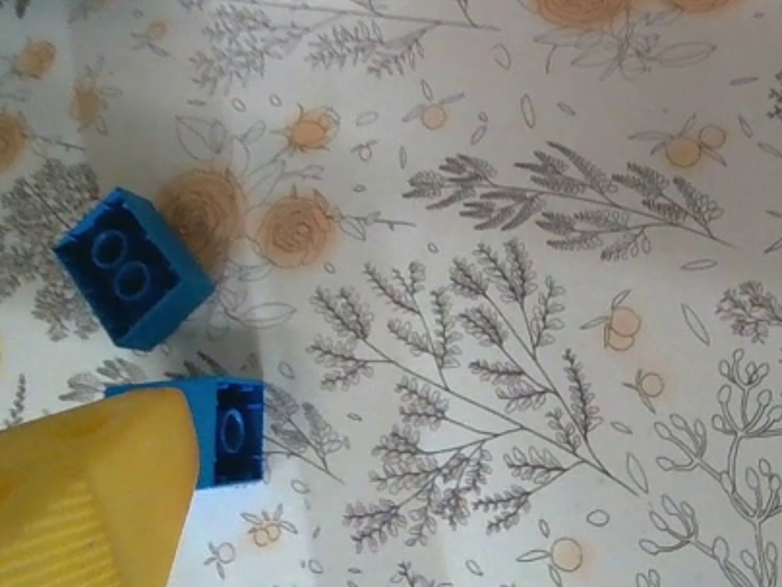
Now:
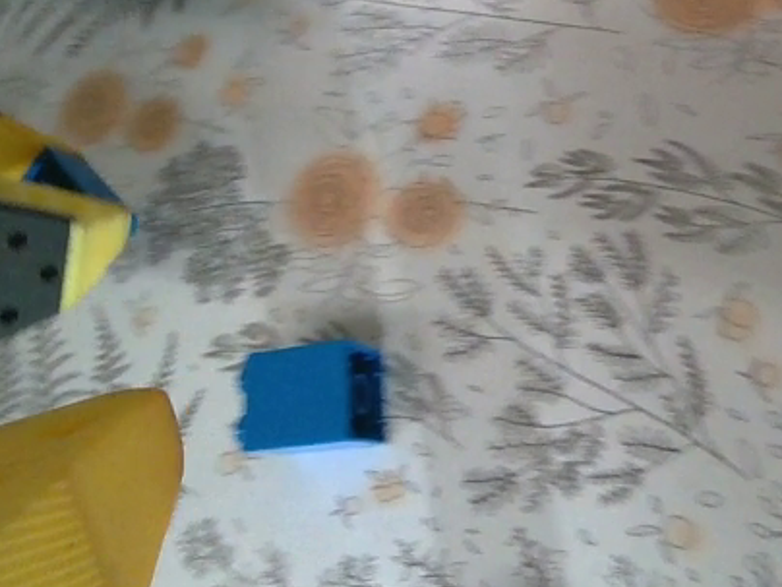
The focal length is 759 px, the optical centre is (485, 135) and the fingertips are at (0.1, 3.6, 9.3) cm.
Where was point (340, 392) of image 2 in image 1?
[209, 430]
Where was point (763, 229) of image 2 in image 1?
[646, 233]
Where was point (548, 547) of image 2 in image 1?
[434, 581]
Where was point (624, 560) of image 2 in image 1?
out of view
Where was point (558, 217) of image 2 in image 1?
[437, 229]
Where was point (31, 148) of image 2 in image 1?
out of view
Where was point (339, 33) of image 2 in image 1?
[201, 37]
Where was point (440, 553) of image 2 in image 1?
out of view
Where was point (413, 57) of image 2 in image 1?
[281, 60]
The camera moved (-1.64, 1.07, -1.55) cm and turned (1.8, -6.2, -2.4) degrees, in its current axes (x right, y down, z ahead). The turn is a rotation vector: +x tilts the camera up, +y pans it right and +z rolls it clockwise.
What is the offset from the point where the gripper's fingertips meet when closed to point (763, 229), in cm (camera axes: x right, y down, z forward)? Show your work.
Match in image 1: (646, 233)
Lens distortion: small
With the camera's turn undone = (646, 233) rotated by (-1.8, 6.2, 2.4) degrees = (730, 269)
Shift in y = 269 - 229 = 40 px
Pixels from centre = 269 - 135 = 134 px
Depth = (focal length × move down - pixels from centre × move ahead) / shift = (759 × 1.07 - 134 × (-1.55)) / 40 = (812.13 - (-207.7)) / 40 = 1019.83 / 40 = 25.5 cm
Right of the camera = (x - centre x) × depth / focal length = (763 - 485) × 25.5 / 759 = 9.3 cm
Down from the camera = (y - centre y) × depth / focal length = (229 - 135) × 25.5 / 759 = 3.2 cm
Offset = (right, down, depth) - fingertips = (9.3, 3.2, 25.5) - (0.1, 3.6, 9.3) = (9.2, -0.4, 16.2) cm
Between the fingers? no
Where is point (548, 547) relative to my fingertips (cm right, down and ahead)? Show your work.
Match in image 1: (434, 581)
Lens distortion: small
With the camera's turn undone = (434, 581) rotated by (-1.8, 6.2, 2.4) degrees = (497, 612)
Shift in y = 612 - 547 = 65 px
Pixels from centre = 612 - 135 = 477 px
Depth = (focal length × move down - pixels from centre × move ahead) / shift = (759 × 1.07 - 477 × (-1.55)) / 65 = (812.13 - (-739.35)) / 65 = 1551.48 / 65 = 23.9 cm
Right of the camera ≈ 2.0 cm
Down from the camera ≈ 13.2 cm
Offset = (right, down, depth) - fingertips = (2.0, 13.2, 23.9) - (0.1, 3.6, 9.3) = (1.9, 9.6, 14.6) cm
Between the fingers? no
